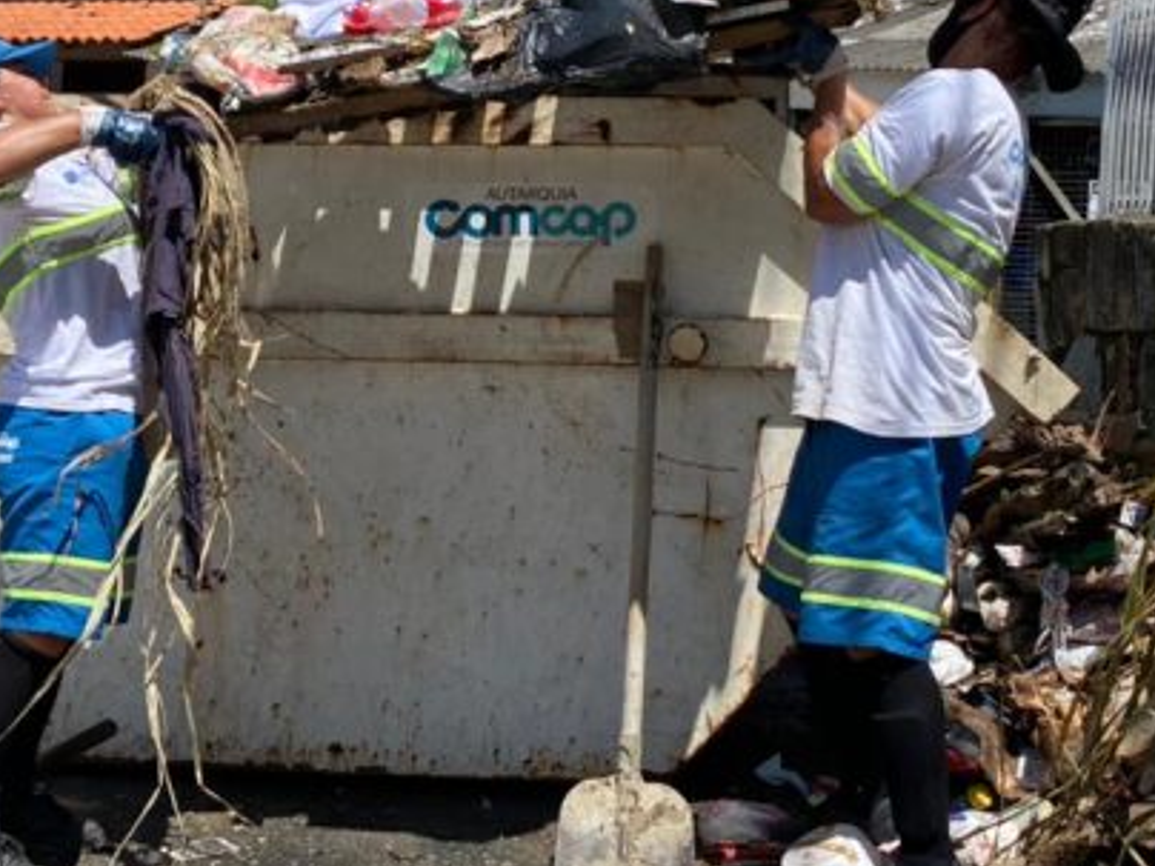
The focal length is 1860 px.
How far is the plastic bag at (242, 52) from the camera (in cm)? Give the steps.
Edges: (186, 50), (299, 50)
Physical span: about 22.9 cm
Span in the image = 299 - 186 = 113 px
Distance from the camera = focal length * physical span / span in the image = 1860 * 22.9 / 113 = 376.9 cm
